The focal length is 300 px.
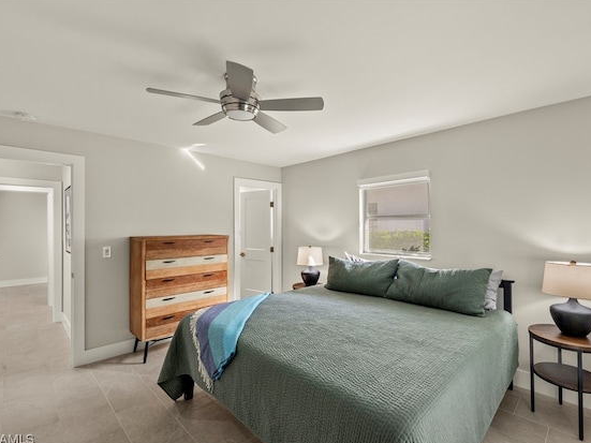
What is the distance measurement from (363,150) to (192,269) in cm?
263

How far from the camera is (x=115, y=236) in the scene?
3418mm

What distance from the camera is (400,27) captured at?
5.09 ft

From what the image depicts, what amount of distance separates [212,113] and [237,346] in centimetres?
202

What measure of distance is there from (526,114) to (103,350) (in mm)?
4856

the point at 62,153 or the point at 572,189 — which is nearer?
the point at 572,189

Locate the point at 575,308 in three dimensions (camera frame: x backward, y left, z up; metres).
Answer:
(-2.13, -2.08, -0.65)

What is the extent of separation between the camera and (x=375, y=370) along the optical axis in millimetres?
1426

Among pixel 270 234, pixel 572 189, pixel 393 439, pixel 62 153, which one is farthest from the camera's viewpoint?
pixel 270 234

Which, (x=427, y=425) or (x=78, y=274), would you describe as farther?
(x=78, y=274)

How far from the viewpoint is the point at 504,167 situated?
2.73 m

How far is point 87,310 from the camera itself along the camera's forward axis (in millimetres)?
3229

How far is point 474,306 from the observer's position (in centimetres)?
230

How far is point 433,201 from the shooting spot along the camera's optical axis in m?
3.24

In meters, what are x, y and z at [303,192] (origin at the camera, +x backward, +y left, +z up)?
(-4.72, -0.13, 0.46)

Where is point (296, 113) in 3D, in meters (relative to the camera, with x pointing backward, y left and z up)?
(-2.70, -0.01, 0.99)

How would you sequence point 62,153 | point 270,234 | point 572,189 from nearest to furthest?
point 572,189 → point 62,153 → point 270,234

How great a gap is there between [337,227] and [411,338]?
2500 millimetres

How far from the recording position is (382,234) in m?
3.86

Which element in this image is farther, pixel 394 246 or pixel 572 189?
pixel 394 246

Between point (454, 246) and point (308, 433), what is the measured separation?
248 centimetres

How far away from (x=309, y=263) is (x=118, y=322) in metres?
2.37

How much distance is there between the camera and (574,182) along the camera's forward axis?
93.1 inches
